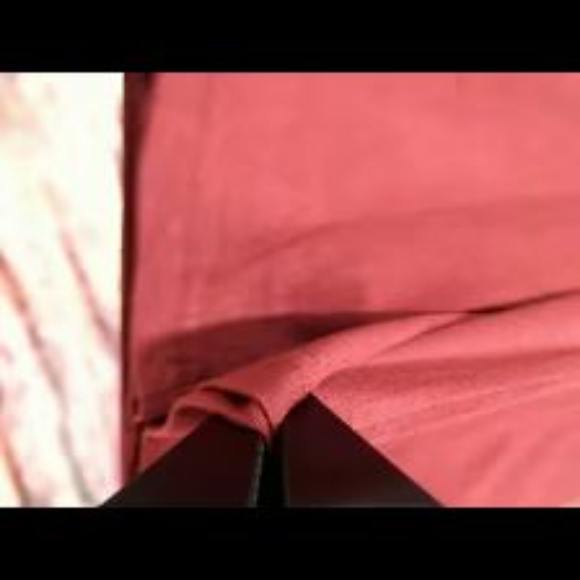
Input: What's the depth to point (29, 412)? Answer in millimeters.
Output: around 175 mm
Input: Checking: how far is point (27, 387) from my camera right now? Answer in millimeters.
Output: around 172 mm
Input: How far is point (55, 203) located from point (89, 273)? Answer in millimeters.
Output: around 21 mm
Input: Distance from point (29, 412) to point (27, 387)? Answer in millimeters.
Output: around 8 mm
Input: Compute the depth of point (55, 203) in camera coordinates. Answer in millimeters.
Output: around 160 mm
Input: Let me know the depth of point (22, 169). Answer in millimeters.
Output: around 155 mm
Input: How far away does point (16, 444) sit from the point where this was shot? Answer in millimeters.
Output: around 176 mm
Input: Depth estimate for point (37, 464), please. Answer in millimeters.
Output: around 180 mm
